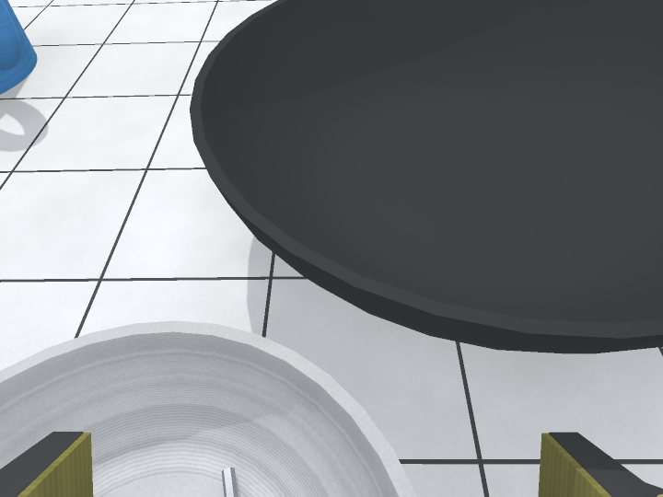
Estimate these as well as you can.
lens-to-bowl at x=453, y=161 distance: 18.4 centimeters.
point x=70, y=305–the bowl at x=453, y=161 distance: 14.8 centimeters.
farther from camera (point x=557, y=192 vs point x=449, y=282): Point x=557, y=192.
range to point x=70, y=305: 14.9 centimeters.
estimated depth of point x=494, y=243: 15.5 centimeters.
dist point x=457, y=442 to point x=449, y=282: 4.7 centimeters.
point x=457, y=442 observed depth: 11.7 centimeters.
point x=531, y=344/point x=200, y=390 closer to camera: Point x=531, y=344.
